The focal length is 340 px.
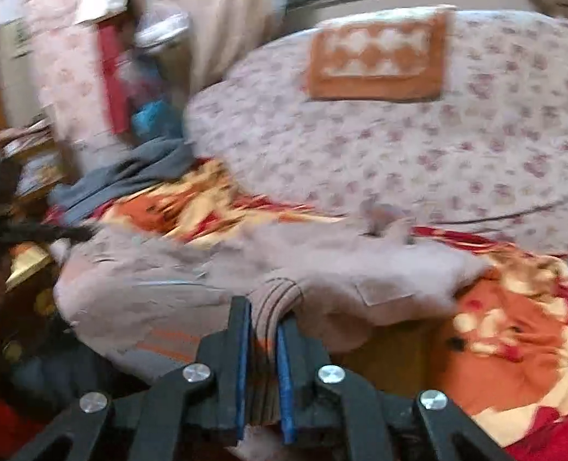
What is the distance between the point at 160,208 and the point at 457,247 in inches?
28.48

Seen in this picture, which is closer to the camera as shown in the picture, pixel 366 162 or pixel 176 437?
pixel 176 437

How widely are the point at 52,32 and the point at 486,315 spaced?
226.7 cm

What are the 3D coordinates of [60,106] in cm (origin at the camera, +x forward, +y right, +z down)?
(156.0, -132.1, -74.0)

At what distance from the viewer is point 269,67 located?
993 mm

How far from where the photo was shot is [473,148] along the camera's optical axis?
0.666 metres

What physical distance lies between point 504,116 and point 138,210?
0.938 metres

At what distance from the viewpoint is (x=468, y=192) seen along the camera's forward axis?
647 mm

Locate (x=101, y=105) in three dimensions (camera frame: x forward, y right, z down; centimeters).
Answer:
(152.9, -98.4, -68.3)

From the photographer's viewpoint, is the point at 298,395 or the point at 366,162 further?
the point at 366,162

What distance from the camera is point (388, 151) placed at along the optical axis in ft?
2.555

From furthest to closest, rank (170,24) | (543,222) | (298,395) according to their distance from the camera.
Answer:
(170,24) → (543,222) → (298,395)

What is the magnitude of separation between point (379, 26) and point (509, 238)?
0.625 metres

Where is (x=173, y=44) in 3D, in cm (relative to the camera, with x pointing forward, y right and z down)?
(134.5, -51.1, -88.3)

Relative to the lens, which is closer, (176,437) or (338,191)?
(176,437)

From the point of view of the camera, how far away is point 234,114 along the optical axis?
1112 millimetres

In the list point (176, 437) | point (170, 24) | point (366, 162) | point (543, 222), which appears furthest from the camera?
point (170, 24)

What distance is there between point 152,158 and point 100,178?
7.72 inches

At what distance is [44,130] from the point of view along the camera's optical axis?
1.505 metres

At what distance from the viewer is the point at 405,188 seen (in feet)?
2.419

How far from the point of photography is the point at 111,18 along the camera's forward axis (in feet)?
3.952

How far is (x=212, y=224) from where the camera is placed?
81.5cm

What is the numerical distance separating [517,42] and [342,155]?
556 millimetres
